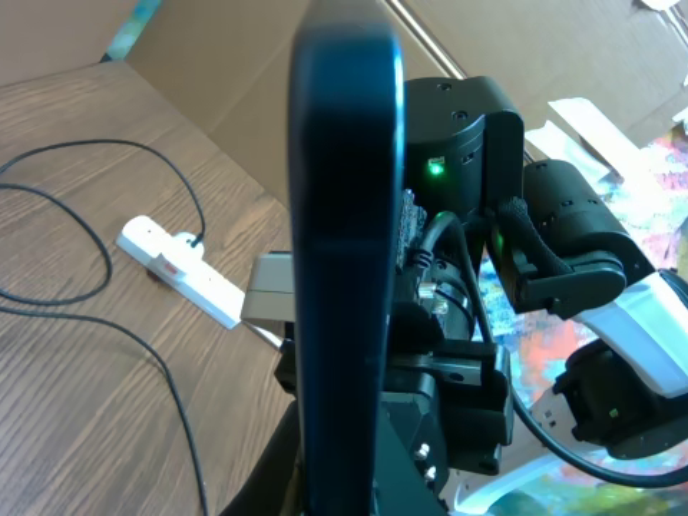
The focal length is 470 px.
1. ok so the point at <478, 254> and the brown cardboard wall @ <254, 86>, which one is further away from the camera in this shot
The brown cardboard wall @ <254, 86>.
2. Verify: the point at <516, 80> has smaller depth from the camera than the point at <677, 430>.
No.
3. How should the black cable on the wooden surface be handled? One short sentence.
Move it gently without pulling or kinking it, and hold it by the plug when disconnecting.
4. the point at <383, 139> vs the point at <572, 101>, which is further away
The point at <572, 101>.
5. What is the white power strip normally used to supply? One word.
Electricity
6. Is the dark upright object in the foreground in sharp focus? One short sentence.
No, it looks soft and blurry.
